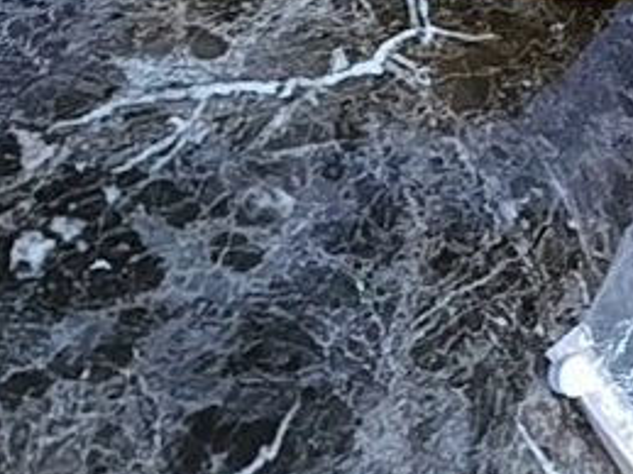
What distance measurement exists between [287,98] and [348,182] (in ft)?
0.13

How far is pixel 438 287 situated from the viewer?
321 mm

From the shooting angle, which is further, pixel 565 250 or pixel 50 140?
pixel 565 250

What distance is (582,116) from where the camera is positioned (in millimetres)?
411

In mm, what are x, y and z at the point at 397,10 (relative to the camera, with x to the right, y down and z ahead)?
(39, -101, 372)

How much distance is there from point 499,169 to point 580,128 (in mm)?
72

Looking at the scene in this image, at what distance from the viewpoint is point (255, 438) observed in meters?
0.26

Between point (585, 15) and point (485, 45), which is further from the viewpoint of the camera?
point (585, 15)

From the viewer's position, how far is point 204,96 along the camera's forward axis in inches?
11.83

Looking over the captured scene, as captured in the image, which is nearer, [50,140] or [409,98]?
[50,140]

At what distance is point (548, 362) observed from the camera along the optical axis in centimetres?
33.5

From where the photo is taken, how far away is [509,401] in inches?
12.49

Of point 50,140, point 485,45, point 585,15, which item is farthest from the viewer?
point 585,15

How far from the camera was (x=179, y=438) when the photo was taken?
9.76 inches

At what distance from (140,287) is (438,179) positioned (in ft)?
0.46

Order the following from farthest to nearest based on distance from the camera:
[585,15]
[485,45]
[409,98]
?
[585,15], [485,45], [409,98]

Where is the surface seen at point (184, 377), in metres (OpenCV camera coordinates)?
(-0.040, 0.044, 0.256)

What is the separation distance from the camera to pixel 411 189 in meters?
0.33

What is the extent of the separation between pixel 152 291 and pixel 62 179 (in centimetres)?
4.7

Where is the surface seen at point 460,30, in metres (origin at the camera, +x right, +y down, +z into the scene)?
(0.071, -0.096, 0.389)

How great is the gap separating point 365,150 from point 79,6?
0.12 metres

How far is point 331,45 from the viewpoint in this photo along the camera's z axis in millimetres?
343
